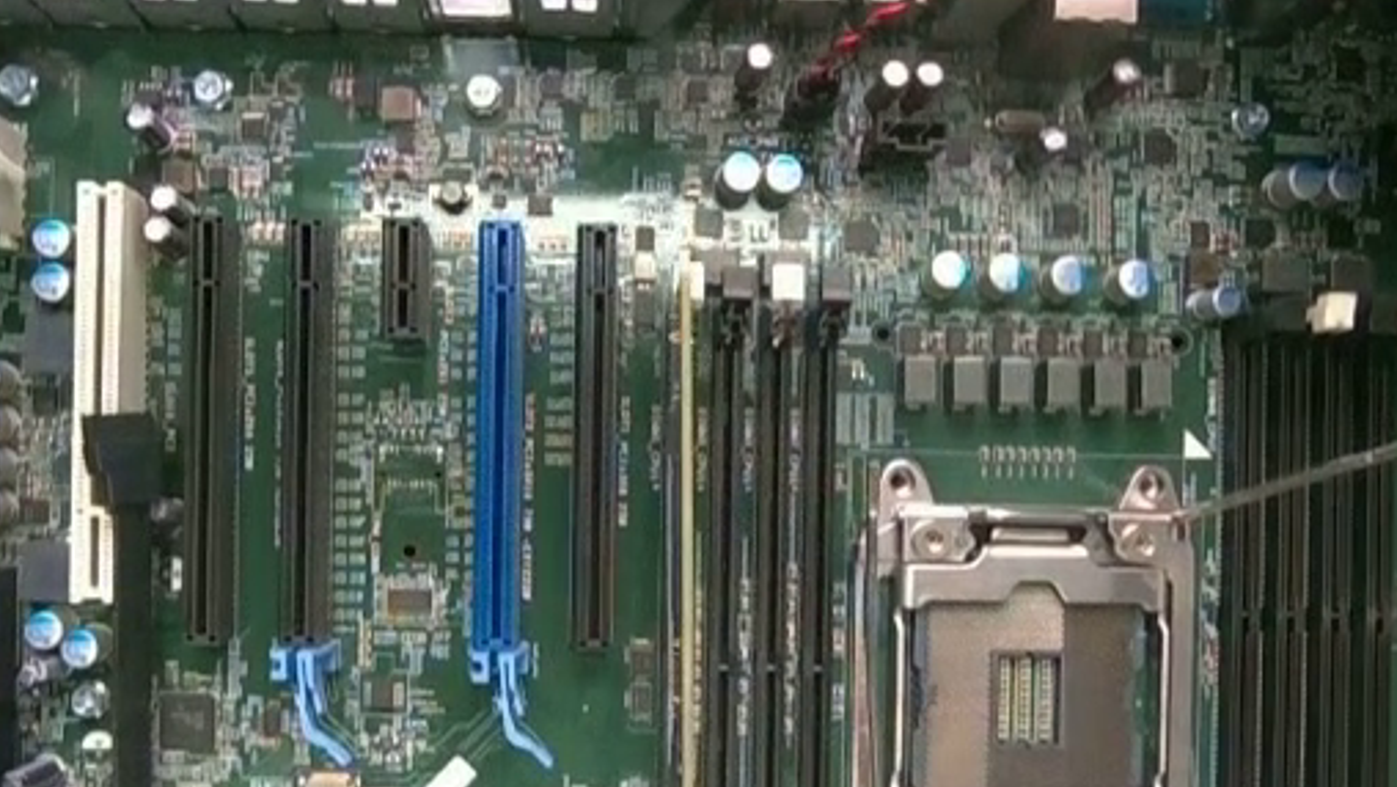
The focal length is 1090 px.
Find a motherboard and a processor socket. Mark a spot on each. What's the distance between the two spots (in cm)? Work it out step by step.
Motherboard: at (724, 504), depth ≈ 23.5 cm
Processor socket: at (1018, 634), depth ≈ 23.6 cm
Offset in the image plane ≈ 7.0 cm
Depth offset = 23.6 - 23.5 = 0.1 cm
Distance = √(offset in the image plane² + depth offset²) = √(7.0² + 0.1²) = 7.0 cm
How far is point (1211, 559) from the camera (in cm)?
24.1
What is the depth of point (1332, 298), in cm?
22.1
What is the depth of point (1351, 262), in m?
0.24
